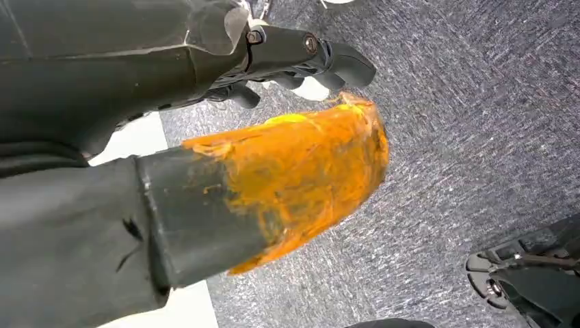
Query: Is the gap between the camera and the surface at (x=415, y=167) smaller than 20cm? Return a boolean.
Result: false
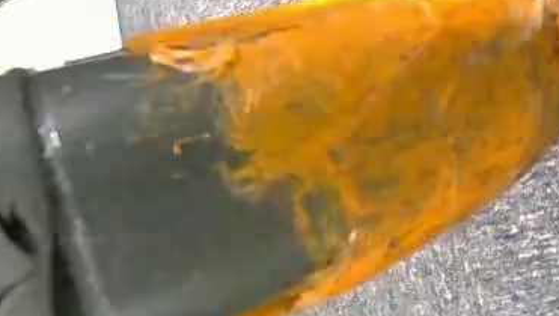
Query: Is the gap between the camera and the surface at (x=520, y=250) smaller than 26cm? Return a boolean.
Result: false
